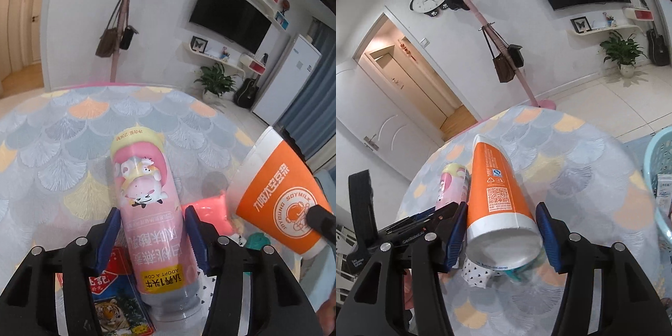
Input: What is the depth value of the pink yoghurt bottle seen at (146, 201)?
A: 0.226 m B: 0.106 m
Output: B
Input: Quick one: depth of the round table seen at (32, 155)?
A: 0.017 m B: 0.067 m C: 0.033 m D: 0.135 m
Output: D
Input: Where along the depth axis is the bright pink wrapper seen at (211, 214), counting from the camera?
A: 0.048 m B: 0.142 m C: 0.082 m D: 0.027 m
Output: B
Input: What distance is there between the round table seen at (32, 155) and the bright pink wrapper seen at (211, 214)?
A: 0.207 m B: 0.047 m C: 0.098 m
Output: A
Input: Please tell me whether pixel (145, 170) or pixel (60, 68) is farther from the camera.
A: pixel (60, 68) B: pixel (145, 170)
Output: A
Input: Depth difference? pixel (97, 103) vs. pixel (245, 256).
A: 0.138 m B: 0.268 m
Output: A
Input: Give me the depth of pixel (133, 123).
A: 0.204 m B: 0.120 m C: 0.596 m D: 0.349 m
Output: A
